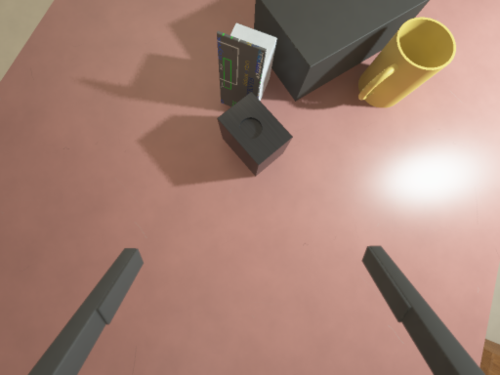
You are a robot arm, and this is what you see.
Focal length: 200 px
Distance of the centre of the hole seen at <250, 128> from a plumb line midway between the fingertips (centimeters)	12.8
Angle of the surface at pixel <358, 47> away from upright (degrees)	0
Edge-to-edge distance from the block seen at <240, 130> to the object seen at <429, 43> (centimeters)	12.9
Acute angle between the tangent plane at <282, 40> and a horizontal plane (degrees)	89
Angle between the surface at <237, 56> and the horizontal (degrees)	79
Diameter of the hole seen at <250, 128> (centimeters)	2.8
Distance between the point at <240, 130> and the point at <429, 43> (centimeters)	28.9
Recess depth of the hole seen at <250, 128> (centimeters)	0.4
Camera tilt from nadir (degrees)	9
